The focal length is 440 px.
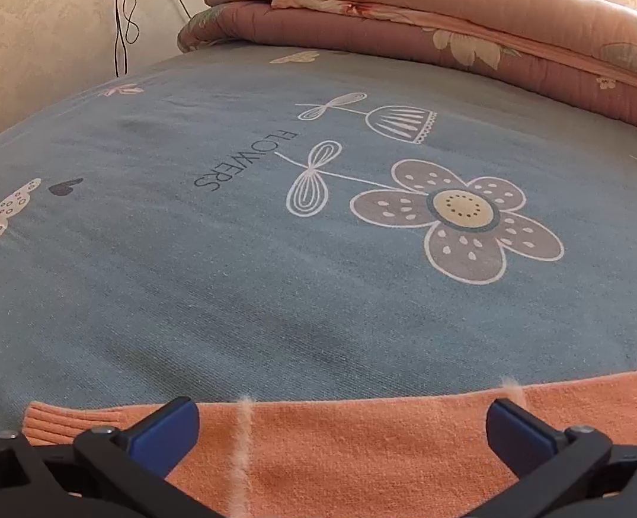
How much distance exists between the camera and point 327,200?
0.37m

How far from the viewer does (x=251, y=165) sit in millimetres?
418

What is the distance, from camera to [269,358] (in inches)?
9.50

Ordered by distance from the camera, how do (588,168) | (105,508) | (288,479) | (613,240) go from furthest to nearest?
1. (588,168)
2. (613,240)
3. (288,479)
4. (105,508)

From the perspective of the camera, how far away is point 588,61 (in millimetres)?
610

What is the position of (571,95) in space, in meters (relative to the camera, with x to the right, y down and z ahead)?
(0.435, -0.297, 0.645)

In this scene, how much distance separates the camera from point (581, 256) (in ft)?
1.02

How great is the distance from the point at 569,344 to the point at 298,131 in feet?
1.18

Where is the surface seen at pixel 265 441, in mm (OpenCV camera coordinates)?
(-26, 85, 194)

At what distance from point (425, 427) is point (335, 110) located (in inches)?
17.06

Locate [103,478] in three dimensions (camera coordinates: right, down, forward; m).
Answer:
(-0.043, 0.042, 0.071)

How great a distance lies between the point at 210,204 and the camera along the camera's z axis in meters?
0.36

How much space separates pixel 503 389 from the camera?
0.21 metres

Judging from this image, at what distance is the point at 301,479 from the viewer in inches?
7.05

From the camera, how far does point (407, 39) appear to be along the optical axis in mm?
755

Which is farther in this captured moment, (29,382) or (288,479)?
(29,382)

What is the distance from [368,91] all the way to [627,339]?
484 millimetres

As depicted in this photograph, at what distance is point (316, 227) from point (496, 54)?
590 mm

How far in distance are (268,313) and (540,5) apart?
713mm

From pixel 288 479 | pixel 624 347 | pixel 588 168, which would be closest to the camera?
pixel 288 479

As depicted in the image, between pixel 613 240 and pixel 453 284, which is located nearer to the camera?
pixel 453 284

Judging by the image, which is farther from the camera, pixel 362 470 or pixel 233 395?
pixel 233 395

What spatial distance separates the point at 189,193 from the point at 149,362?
0.608ft
